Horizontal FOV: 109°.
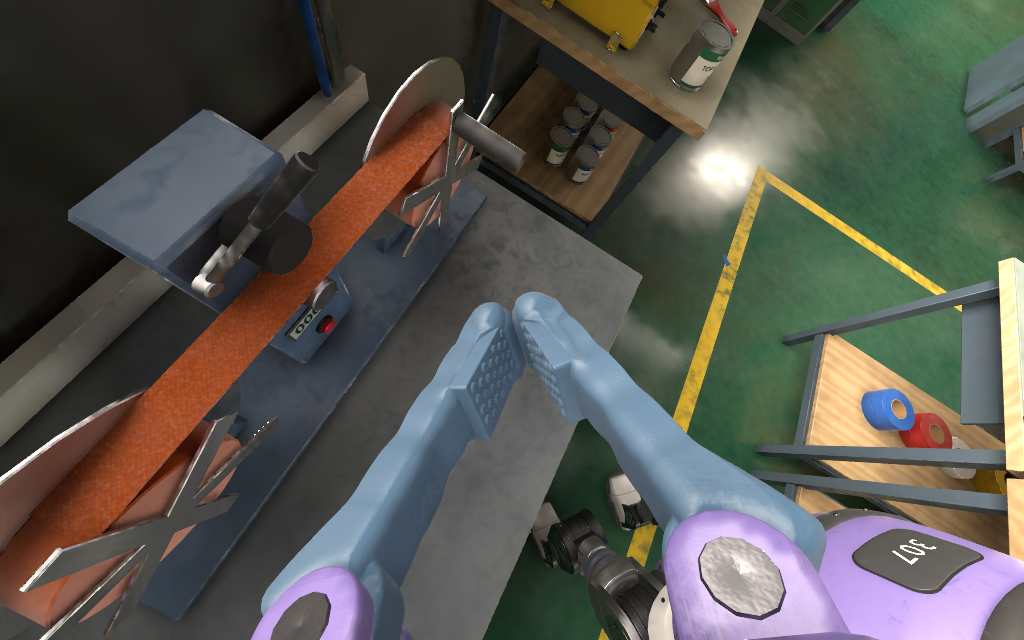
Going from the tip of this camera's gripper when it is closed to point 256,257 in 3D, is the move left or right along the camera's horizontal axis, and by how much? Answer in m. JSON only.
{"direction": "left", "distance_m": 0.179}

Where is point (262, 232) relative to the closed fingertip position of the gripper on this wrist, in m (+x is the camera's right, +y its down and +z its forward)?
(-0.171, -0.062, 0.112)

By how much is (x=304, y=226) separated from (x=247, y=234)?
0.136 feet

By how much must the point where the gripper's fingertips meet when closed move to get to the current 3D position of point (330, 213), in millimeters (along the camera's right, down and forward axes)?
(-179, -107, 221)

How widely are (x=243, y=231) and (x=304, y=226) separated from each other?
0.137 ft

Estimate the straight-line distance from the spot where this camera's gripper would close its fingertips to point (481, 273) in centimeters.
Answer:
56.1

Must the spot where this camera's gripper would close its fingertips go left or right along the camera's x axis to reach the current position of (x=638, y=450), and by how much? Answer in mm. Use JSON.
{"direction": "right", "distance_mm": 22}

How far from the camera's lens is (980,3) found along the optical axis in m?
3.877

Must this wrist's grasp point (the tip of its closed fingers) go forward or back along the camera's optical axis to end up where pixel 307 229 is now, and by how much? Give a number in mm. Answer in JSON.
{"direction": "forward", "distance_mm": 135}

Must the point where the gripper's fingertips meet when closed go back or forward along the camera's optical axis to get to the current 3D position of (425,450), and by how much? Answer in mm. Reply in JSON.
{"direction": "back", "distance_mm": 48}

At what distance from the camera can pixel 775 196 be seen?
2173 millimetres

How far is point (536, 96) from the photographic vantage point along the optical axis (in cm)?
164.7

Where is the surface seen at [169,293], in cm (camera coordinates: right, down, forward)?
(-51.6, -4.0, 55.2)

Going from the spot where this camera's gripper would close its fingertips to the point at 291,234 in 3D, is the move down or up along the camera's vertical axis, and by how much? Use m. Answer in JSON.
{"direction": "up", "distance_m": 0.063}

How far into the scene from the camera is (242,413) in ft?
1.699

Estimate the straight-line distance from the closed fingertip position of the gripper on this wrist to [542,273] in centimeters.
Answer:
59.2

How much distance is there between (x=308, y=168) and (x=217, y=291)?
0.420 ft

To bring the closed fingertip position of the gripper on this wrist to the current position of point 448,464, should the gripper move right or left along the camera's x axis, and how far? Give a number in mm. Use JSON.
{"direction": "left", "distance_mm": 19}

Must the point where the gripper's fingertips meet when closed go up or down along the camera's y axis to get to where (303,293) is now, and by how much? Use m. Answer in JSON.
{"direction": "up", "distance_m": 0.027}

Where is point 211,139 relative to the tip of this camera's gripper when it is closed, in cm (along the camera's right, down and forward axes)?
(-22.3, -13.6, 13.3)
